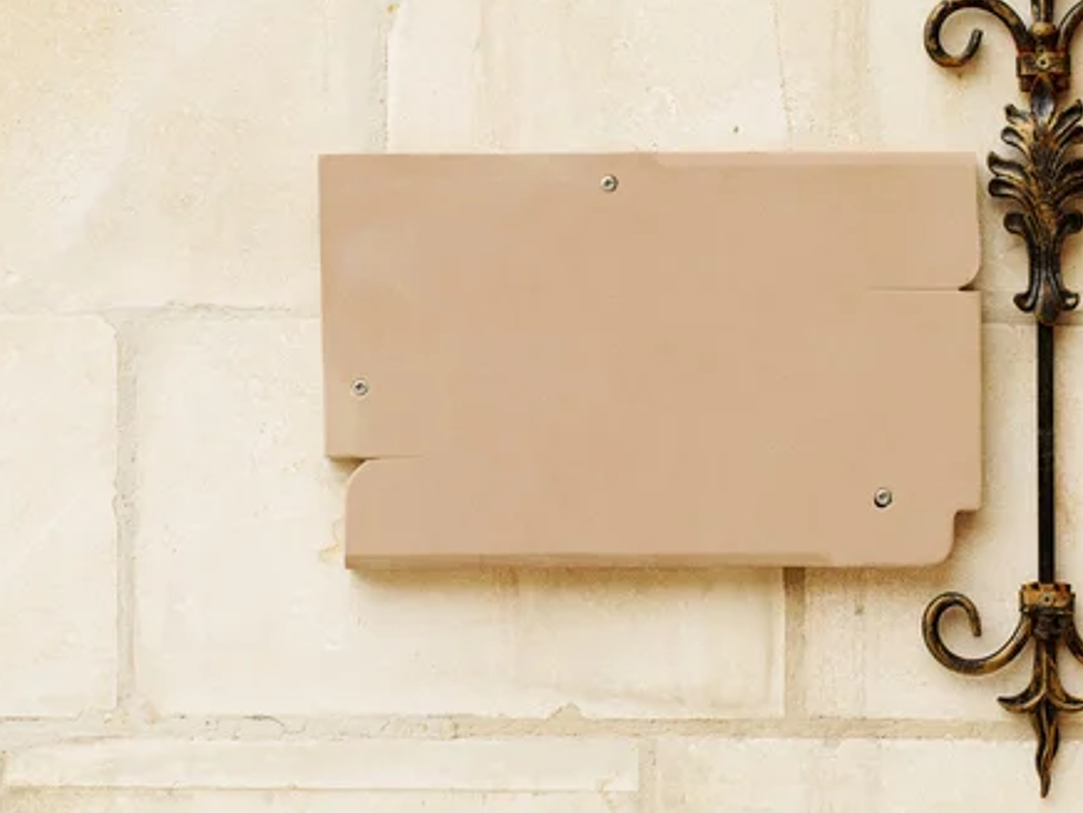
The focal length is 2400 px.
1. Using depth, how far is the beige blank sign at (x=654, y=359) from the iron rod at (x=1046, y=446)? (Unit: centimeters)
30
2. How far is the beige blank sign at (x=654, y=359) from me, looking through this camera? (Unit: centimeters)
178
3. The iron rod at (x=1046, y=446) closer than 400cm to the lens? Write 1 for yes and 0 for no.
1
